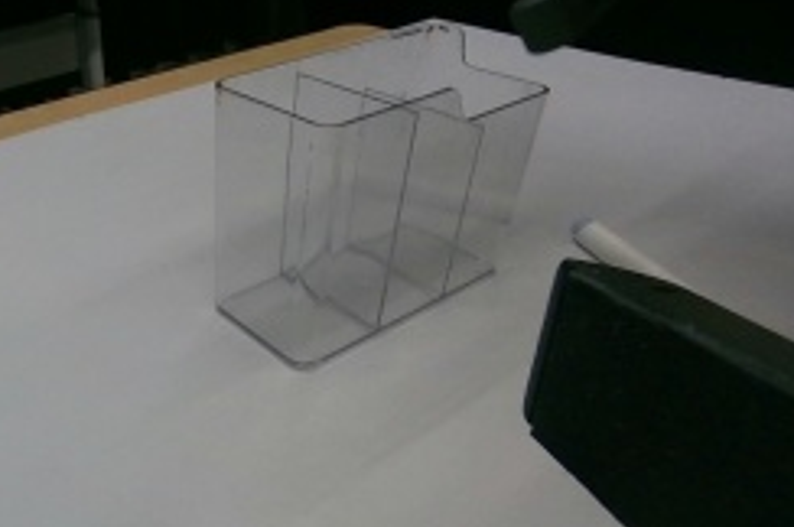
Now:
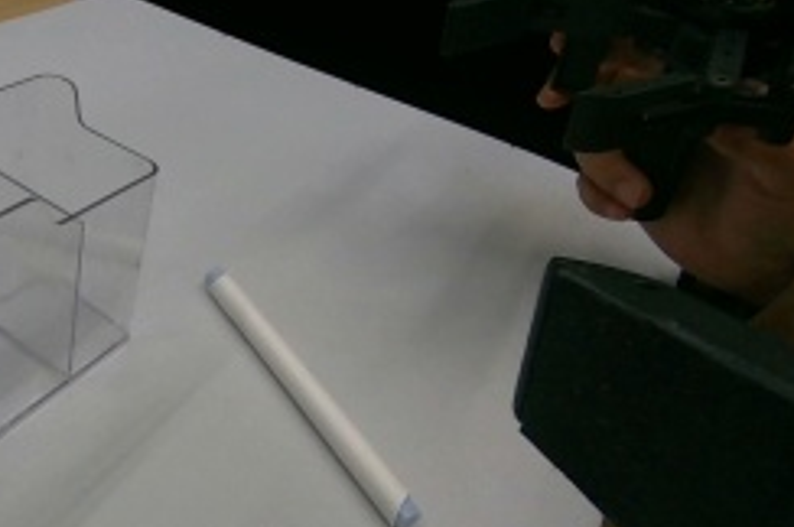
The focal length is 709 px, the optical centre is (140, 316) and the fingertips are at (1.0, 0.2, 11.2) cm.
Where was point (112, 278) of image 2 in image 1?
[479, 228]
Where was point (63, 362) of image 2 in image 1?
[437, 283]
